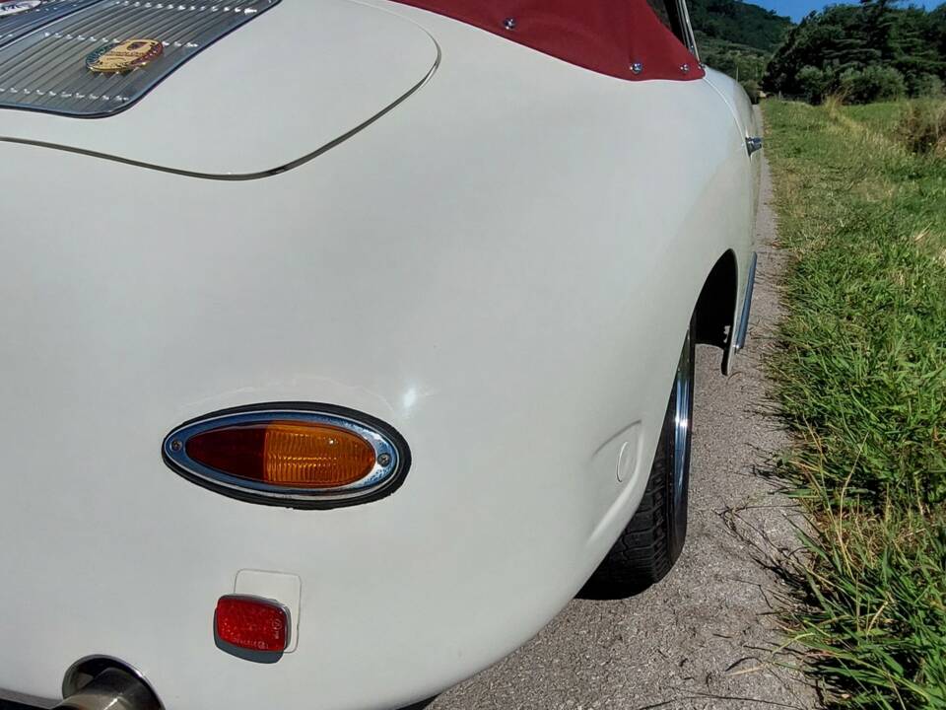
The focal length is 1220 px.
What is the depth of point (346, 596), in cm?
81.1
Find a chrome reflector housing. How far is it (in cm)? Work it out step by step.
Pixel: (290, 495)
Endpoints: (162, 450), (410, 460)
Size in pixels = √((410 - 162)² + (460 - 450)²) = 248 px
Actual size ≈ 16.3 cm
Depth = focal length · actual size / size in pixels = 1220 · 16.3 / 248 = 80.2 cm
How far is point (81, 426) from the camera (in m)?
0.814
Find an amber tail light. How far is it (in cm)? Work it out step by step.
Pixel: (291, 454)
Endpoints: (165, 448), (409, 460)
Size in pixels = √((409 - 165)² + (460 - 448)²) = 244 px
Actual size ≈ 16.1 cm
Depth = focal length · actual size / size in pixels = 1220 · 16.1 / 244 = 80.5 cm
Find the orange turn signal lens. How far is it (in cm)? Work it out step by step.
Pixel: (285, 453)
Endpoints: (186, 447), (375, 459)
Size in pixels = √((375 - 186)² + (459 - 447)²) = 189 px
Actual size ≈ 12.5 cm
Depth = focal length · actual size / size in pixels = 1220 · 12.5 / 189 = 80.7 cm
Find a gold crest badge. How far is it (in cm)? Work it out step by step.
Pixel: (124, 56)
Endpoints: (86, 64), (164, 47)
Size in pixels = √((164 - 86)² + (64 - 47)²) = 80 px
Actual size ≈ 6.5 cm
Depth = focal length · actual size / size in pixels = 1220 · 6.5 / 80 = 99.1 cm
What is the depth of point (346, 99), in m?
0.973
